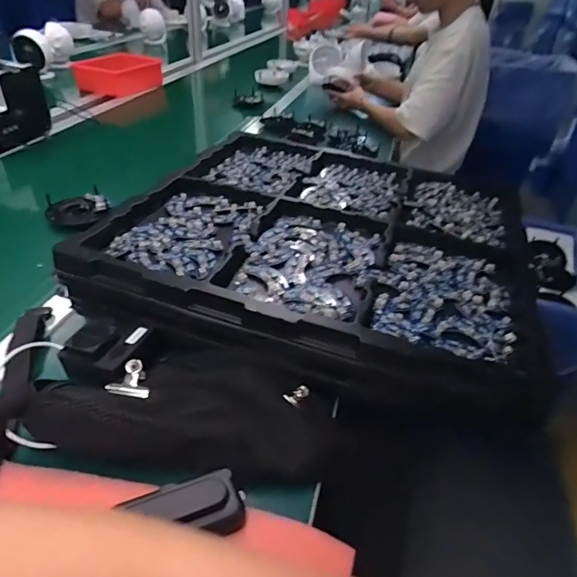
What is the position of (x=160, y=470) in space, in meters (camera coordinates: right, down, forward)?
(-0.112, 0.160, 0.385)

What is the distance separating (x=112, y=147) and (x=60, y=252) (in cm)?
102.6

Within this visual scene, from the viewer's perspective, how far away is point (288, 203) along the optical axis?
0.65 metres

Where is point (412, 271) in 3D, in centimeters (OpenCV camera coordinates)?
(15.2, -2.1, 54.6)

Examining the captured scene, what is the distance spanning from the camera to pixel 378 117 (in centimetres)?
123.4

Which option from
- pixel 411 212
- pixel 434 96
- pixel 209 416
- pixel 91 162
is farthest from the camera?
pixel 91 162

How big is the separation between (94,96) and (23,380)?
1.17 metres

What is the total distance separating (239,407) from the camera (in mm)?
417

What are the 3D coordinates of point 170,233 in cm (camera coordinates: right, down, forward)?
(-15.3, -7.1, 57.9)

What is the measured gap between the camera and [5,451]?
387 millimetres

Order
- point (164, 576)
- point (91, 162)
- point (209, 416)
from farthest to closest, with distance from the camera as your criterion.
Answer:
point (91, 162), point (209, 416), point (164, 576)

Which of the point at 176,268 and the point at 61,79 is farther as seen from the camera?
the point at 61,79

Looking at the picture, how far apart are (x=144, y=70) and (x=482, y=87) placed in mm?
1045

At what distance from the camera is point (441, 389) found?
426mm

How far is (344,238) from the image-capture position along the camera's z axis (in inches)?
23.98

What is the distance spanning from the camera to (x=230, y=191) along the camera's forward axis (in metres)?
0.67

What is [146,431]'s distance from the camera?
37.3 cm

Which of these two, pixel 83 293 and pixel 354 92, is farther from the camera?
pixel 354 92

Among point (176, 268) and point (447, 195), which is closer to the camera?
point (176, 268)

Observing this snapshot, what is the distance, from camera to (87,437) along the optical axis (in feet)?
1.22

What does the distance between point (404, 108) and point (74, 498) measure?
3.891ft

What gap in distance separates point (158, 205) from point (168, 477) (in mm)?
389

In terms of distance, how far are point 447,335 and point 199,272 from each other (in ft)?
0.92
